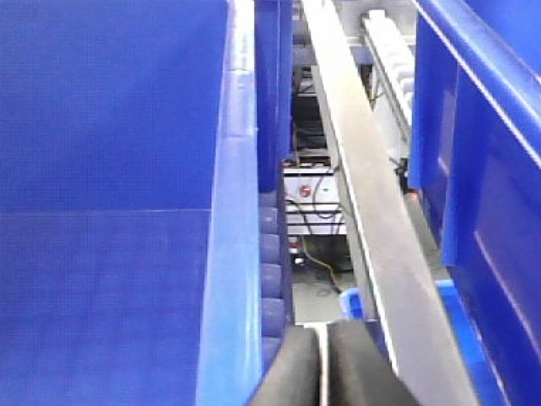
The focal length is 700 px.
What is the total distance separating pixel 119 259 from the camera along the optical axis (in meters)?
0.46

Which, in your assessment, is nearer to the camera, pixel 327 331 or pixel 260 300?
pixel 327 331

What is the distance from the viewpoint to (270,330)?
0.27 metres

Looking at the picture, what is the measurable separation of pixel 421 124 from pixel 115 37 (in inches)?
8.46

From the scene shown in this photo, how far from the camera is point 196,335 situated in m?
0.40

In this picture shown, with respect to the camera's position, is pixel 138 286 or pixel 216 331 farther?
pixel 138 286

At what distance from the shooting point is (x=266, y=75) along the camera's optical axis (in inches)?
18.85

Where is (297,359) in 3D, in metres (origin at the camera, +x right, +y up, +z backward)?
(0.004, -0.023, -0.103)

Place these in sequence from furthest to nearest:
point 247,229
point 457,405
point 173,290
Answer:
1. point 173,290
2. point 457,405
3. point 247,229

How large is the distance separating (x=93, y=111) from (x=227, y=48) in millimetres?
148

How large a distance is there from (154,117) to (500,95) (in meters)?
0.25

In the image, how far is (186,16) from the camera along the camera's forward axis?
430mm

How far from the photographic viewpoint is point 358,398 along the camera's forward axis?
0.09 m

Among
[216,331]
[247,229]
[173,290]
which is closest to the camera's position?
[216,331]

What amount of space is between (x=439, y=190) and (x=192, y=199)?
17.2 cm

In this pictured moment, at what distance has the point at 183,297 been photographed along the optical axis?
42.3 cm

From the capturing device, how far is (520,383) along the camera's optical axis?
33.3 centimetres

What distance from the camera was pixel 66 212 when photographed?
0.50 m

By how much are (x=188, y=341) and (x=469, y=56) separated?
213 mm

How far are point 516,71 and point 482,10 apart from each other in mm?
194

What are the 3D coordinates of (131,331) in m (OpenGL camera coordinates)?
(-0.078, -0.072, -0.401)

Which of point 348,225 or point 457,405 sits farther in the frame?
point 348,225

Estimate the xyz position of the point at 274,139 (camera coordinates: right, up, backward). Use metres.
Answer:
(0.003, 0.048, -0.525)
